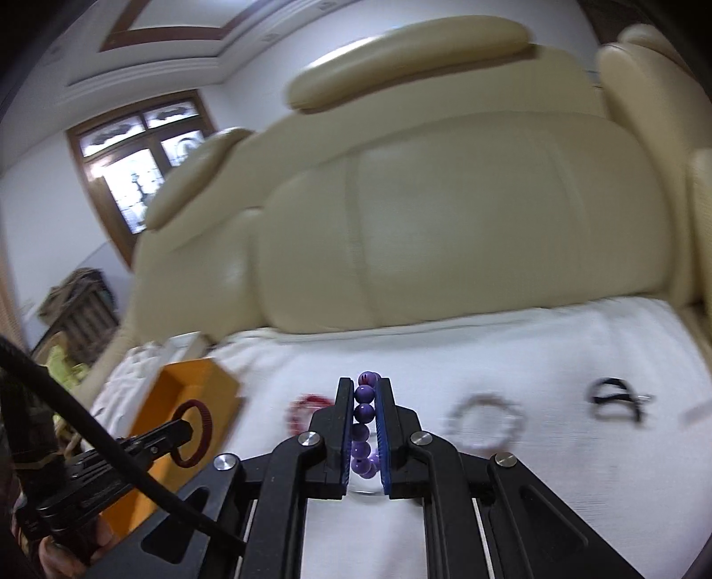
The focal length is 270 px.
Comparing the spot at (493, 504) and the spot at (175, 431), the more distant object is the spot at (175, 431).
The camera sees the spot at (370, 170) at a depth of 32.8 centimetres.
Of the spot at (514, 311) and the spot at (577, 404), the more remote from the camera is the spot at (514, 311).
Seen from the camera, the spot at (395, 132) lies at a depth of 34.1 centimetres.
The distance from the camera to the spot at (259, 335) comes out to 46.7 centimetres.
